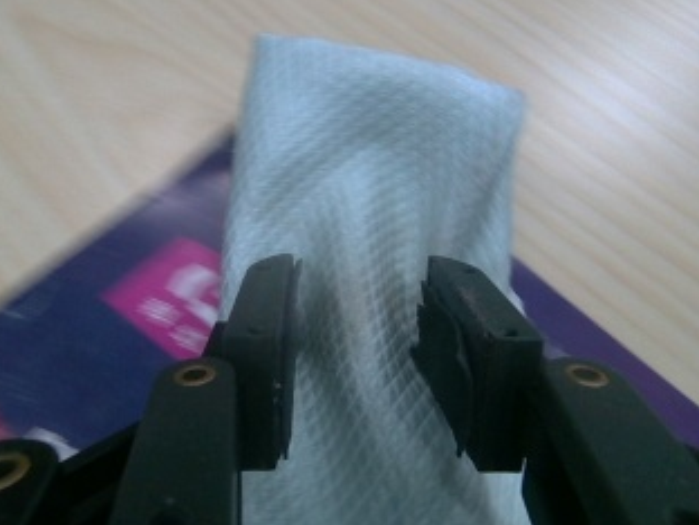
real distance the spot at pixel <48, 348> to the spot at pixel <393, 389>:
0.08 m
camera proximity the spot at pixel <381, 120> vs the spot at pixel <440, 19>:
the spot at pixel <381, 120>
depth of the spot at pixel <393, 389>:
0.09 m
